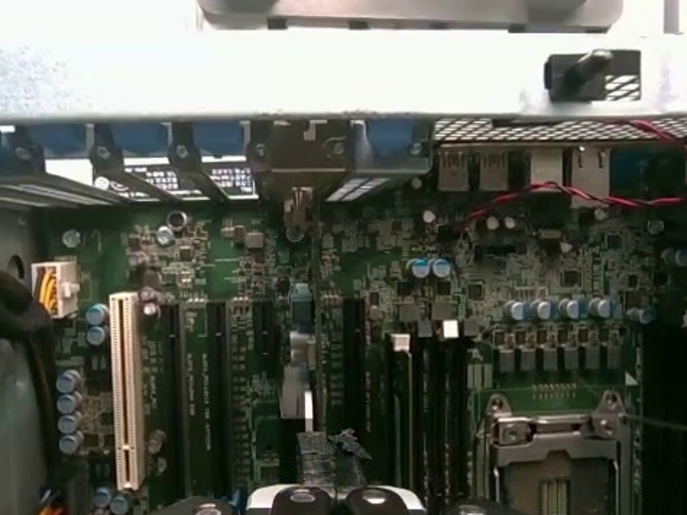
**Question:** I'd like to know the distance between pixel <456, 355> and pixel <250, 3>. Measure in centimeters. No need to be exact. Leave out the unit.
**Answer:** 19

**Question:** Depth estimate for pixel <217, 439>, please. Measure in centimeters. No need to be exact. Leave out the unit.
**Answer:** 25

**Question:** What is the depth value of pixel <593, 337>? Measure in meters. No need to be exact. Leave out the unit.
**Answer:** 0.28

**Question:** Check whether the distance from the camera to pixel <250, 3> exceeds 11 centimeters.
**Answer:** yes

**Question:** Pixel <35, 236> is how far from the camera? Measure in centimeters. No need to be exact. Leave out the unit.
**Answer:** 24

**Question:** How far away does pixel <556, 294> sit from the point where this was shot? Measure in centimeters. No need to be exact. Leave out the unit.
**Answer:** 27

